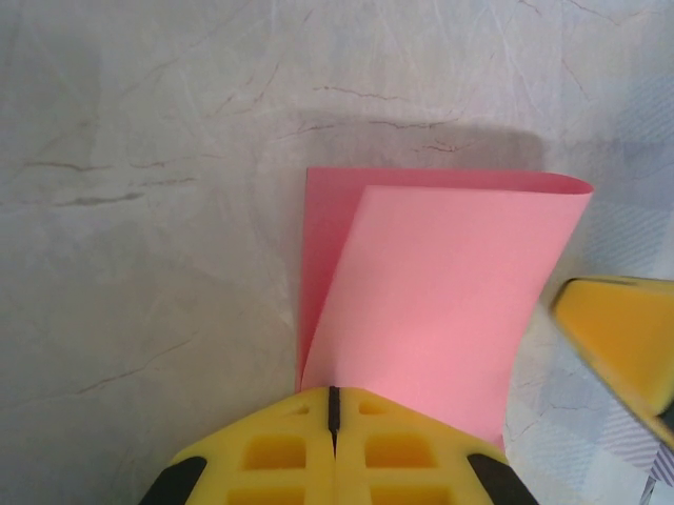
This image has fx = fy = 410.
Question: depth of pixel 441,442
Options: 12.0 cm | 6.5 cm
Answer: 6.5 cm

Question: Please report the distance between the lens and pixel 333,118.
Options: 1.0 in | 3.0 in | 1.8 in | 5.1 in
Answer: 3.0 in

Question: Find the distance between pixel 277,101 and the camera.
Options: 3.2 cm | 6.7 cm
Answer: 6.7 cm

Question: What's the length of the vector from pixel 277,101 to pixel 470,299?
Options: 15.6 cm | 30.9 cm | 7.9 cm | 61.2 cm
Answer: 7.9 cm

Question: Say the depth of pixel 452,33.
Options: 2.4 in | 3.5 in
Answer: 3.5 in

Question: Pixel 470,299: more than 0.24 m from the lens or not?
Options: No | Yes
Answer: No

